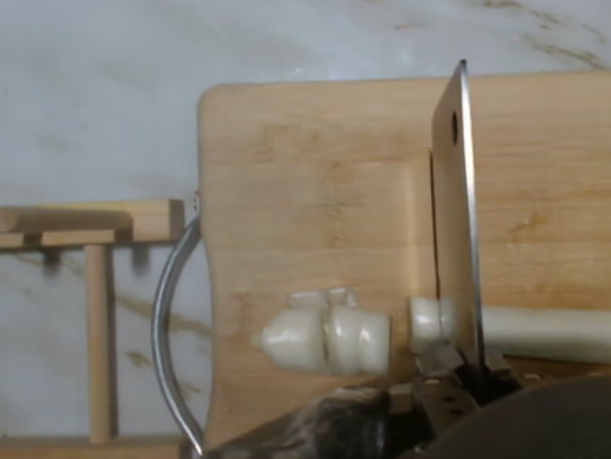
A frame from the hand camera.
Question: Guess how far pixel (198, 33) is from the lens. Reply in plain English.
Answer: I'd estimate 12.5 inches.

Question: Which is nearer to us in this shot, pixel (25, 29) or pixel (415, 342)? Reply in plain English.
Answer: Pixel (415, 342), it seems.

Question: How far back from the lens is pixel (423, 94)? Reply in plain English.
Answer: 11.2 inches or so.

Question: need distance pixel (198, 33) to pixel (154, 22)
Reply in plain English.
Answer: 0.9 inches

